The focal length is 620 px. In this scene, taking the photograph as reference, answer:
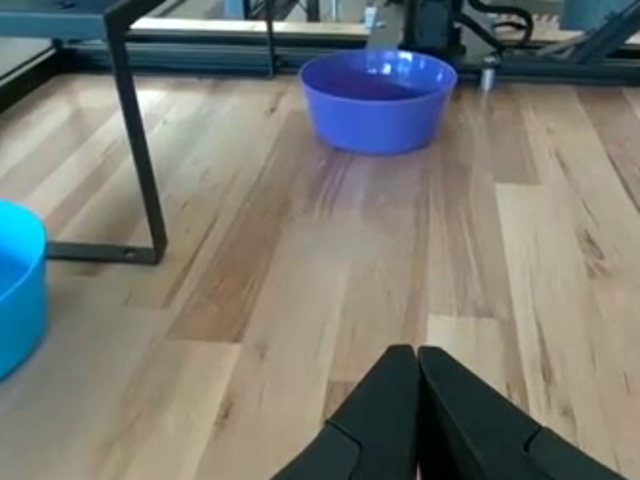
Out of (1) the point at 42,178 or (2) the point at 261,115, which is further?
(2) the point at 261,115

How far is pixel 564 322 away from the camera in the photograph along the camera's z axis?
29.8 cm

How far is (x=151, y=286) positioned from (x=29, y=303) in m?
0.066

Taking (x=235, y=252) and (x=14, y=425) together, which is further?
(x=235, y=252)

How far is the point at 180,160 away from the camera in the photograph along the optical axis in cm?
46.4

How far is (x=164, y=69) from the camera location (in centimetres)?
62.8

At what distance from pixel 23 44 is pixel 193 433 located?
52.5 centimetres

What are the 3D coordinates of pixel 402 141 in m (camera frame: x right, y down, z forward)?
(0.061, -0.071, 0.452)

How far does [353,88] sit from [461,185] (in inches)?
6.02

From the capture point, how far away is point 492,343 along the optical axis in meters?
0.288

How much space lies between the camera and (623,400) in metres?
0.254

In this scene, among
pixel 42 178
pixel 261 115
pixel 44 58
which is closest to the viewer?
pixel 42 178

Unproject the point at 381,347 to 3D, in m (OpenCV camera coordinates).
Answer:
(0.030, 0.051, 0.290)

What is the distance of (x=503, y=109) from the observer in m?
0.526

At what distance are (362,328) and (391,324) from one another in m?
0.014

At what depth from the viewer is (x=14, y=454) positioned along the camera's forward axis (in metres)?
0.248

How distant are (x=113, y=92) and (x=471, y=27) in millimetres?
334

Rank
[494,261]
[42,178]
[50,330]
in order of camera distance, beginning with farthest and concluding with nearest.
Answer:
[42,178] → [494,261] → [50,330]

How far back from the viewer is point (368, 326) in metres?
0.302

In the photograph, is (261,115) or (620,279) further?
(261,115)

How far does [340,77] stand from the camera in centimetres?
51.9

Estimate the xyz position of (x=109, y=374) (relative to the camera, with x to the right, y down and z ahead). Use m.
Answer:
(-0.094, 0.061, 0.283)

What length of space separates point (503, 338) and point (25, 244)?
0.784ft
